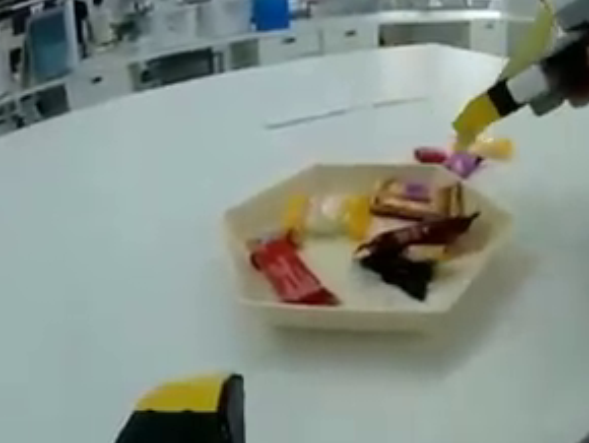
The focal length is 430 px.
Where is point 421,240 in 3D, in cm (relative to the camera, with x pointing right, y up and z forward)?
(8.6, -1.4, 28.3)

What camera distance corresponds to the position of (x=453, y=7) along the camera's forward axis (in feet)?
12.60

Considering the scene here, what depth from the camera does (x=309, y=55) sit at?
241.2cm

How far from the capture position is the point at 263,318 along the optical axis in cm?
25.1

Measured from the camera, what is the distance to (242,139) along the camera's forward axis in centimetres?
60.4

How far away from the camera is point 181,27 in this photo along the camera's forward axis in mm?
2207

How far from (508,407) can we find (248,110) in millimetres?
659

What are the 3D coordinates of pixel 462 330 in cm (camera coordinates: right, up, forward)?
(9.6, -6.6, 23.4)

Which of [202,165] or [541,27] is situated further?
[202,165]

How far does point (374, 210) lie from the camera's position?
0.34m

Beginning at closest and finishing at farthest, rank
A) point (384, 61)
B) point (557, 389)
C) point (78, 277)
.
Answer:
point (557, 389) → point (78, 277) → point (384, 61)

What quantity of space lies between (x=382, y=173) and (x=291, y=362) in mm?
204

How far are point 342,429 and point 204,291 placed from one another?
0.497 ft

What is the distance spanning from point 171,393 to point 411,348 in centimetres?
16.0

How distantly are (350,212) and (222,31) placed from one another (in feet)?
7.83

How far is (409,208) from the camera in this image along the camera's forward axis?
1.074 ft

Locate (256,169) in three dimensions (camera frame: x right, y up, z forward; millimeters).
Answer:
(-44, 58, 493)

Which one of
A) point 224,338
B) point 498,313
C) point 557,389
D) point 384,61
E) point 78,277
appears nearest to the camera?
point 557,389

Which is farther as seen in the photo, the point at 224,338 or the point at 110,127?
the point at 110,127

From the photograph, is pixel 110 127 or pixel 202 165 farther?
pixel 110 127

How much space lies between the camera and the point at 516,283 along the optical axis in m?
0.26

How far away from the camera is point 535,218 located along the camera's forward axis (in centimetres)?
32.1

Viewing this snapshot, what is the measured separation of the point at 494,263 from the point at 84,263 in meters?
0.35
